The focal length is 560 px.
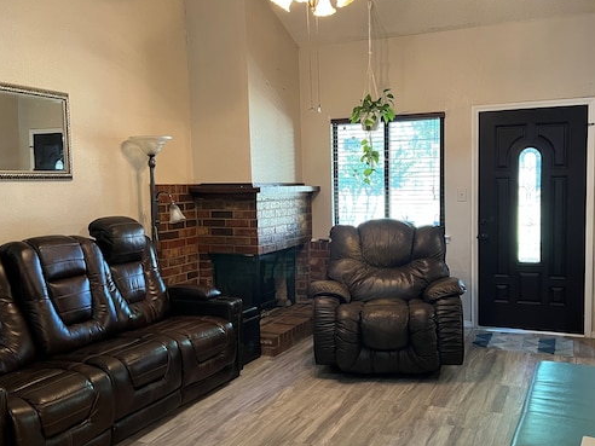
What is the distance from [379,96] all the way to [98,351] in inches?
133

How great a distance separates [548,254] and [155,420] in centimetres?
341

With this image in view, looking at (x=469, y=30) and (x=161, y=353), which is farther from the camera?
(x=469, y=30)

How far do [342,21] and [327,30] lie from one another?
21 centimetres

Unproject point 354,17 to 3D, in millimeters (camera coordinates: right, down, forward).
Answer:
(512, -1822, 4959)

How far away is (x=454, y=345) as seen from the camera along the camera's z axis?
12.0ft

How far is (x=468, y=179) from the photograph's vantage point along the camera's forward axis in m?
4.89

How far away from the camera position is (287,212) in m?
5.12

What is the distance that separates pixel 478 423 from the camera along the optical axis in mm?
3047

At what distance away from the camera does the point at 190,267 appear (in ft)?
15.7

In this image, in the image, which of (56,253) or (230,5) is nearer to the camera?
(56,253)

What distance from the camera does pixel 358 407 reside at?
3.35 meters

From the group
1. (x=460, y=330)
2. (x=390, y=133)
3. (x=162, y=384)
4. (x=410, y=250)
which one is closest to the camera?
(x=162, y=384)

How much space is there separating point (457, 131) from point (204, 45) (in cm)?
230

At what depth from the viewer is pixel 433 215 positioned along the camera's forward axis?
5.10 metres

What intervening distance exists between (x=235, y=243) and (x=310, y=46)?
2120mm

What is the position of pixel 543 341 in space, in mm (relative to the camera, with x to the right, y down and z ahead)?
(2041, 982, 4513)

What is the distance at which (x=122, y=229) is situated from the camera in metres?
3.72

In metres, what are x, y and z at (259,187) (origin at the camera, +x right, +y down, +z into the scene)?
(-0.31, -0.29, 4.56)

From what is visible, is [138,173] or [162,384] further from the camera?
[138,173]

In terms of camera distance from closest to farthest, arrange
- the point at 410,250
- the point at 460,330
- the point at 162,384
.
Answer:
the point at 162,384, the point at 460,330, the point at 410,250

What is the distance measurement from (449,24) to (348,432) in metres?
3.55

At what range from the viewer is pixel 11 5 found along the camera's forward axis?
11.1 feet
